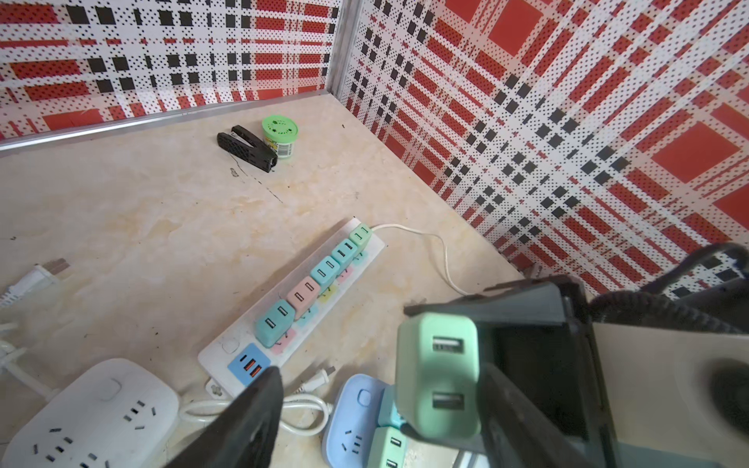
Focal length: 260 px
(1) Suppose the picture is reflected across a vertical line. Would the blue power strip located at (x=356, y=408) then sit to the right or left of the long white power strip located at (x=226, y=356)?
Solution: left
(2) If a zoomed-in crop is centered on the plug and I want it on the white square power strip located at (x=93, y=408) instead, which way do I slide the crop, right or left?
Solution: left
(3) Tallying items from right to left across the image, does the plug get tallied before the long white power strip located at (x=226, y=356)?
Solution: yes
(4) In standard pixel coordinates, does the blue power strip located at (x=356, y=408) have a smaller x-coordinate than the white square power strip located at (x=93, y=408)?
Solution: no
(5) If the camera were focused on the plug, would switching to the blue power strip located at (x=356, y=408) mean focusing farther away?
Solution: yes
